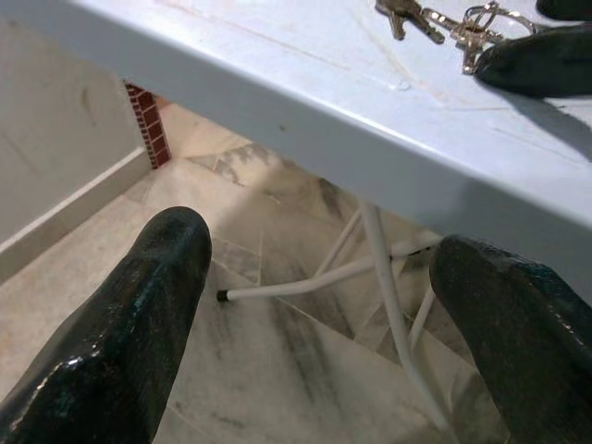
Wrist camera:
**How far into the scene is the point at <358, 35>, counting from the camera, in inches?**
8.0

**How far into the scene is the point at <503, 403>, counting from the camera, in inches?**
2.9

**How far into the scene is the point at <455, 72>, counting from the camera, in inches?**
7.3

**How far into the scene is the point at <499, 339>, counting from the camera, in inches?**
2.9

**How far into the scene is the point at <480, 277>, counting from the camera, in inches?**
3.2

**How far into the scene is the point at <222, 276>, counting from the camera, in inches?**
36.8

